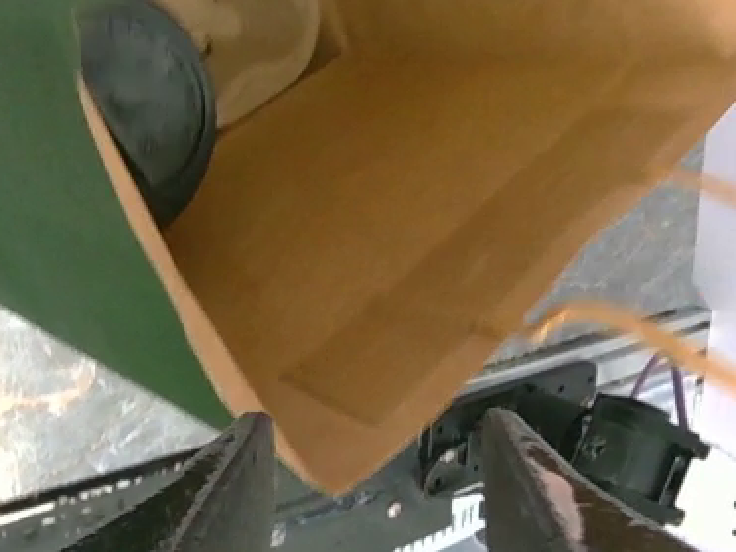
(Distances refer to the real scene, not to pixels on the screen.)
line length pixel (x=10, y=434) to pixel (x=133, y=276)	0.28 metres.
farther from lens, pixel (x=12, y=115) or pixel (x=604, y=551)	Pixel (x=12, y=115).
pixel (x=450, y=259) z distance from camera	0.25 metres.
distance from camera to pixel (x=350, y=373)	0.22 metres.
pixel (x=133, y=276) range from camera	0.16 metres.
distance pixel (x=350, y=373) to pixel (x=604, y=551)	0.14 metres.
true distance pixel (x=397, y=54) to pixel (x=450, y=259)	0.19 metres.
